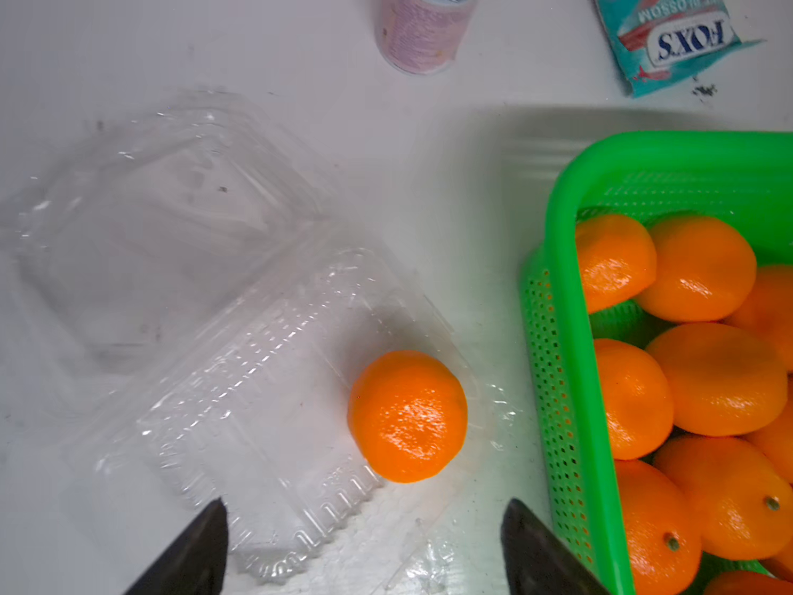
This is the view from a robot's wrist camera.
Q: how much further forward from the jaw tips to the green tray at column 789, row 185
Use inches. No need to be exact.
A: 8 in or so.
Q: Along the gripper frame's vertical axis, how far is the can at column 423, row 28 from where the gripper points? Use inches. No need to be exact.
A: Shift 6 in up.
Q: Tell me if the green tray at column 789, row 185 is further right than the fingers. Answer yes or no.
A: yes
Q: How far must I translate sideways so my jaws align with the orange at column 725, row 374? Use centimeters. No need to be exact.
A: My estimate is 23 cm to the right.
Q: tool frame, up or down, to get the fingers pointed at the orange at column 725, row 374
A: Go down.
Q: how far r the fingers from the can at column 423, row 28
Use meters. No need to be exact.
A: I'd put it at 0.31 m.
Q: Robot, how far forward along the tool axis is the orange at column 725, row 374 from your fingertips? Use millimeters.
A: Close to 124 mm.
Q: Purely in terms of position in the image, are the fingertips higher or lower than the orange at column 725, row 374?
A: The fingertips are lower in the image.
